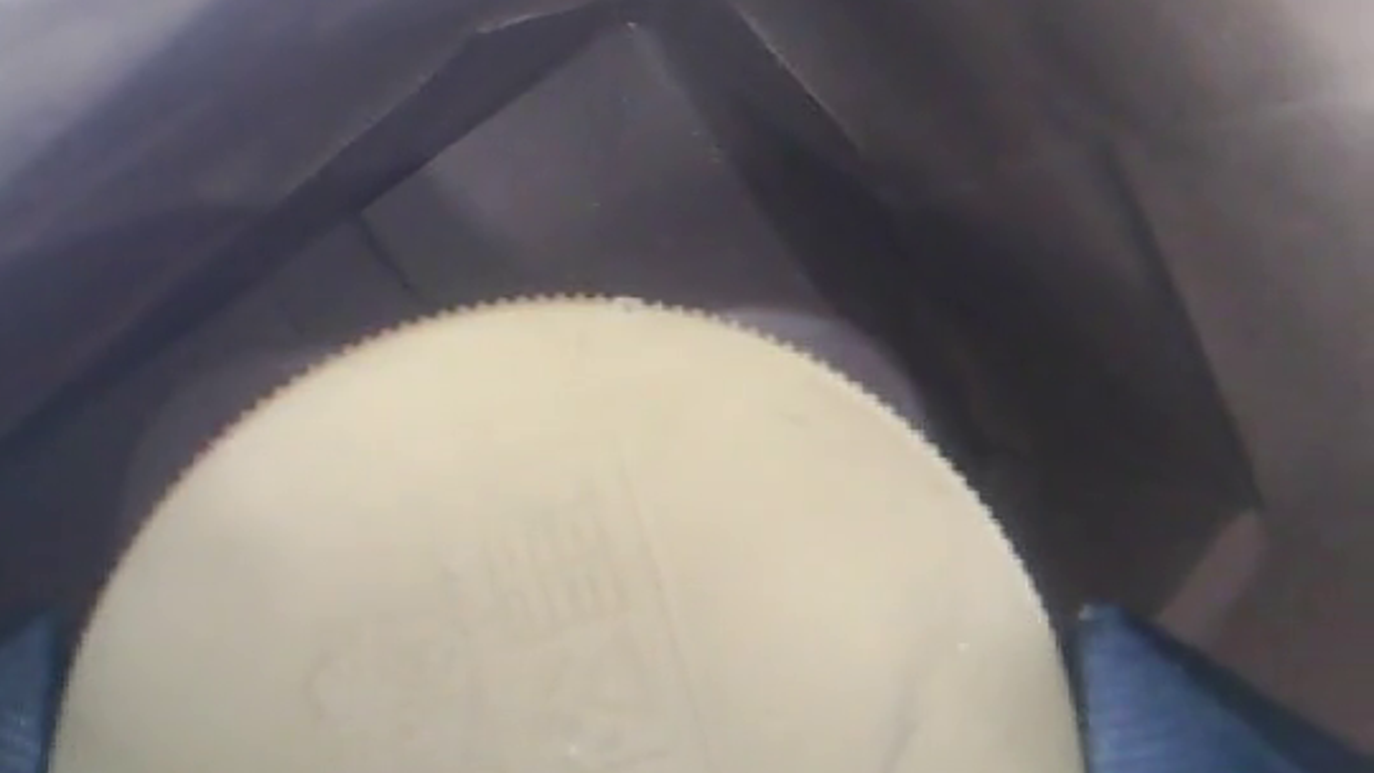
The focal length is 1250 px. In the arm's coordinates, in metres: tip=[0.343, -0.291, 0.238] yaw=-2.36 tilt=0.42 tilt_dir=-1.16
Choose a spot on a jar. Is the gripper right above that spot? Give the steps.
Jar: pixel (561, 675)
Going straight down, the gripper lands at: (574, 695)
Error right in the picture ~ -0.006 m
Error up in the picture ~ 0.008 m
Picture right, in the arm's axes = (cos(yaw), sin(yaw)) = (cos(-2.36), sin(-2.36)) = (-0.710, -0.704)
Picture up, in the arm's axes = (-sin(yaw), cos(yaw)) = (0.704, -0.710)
Move = error right * picture right + error up * picture up = -0.006 * (-0.710, -0.704) + 0.008 * (0.704, -0.710) = (0.010, -0.001) m
Target = tip + move = (0.343, -0.291) + (0.010, -0.001) = (0.353, -0.292) m
Length of the move = sqrt(0.010**2 + (-0.001)**2) = 0.010 m
Lined up (within 0.02 m)? 0.010 < 0.02, so yes
